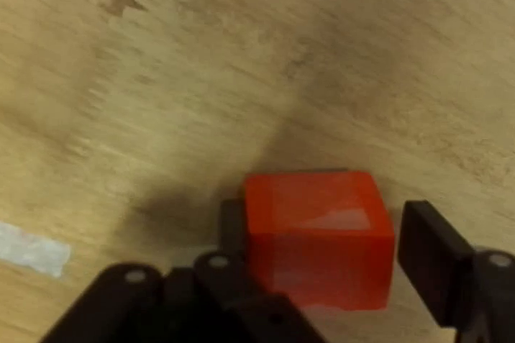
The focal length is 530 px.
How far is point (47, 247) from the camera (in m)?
0.174
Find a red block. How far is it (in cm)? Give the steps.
Position in the image: (317, 216)
Edges: (248, 242), (394, 240)
Span in pixels = √((394 - 248)² + (242 - 240)²) = 146 px
Actual span ≈ 3.9 cm
Depth = focal length · actual span / span in pixels = 530 · 3.9 / 146 = 14.2 cm
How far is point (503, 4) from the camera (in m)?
0.155
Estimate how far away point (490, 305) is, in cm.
9.9
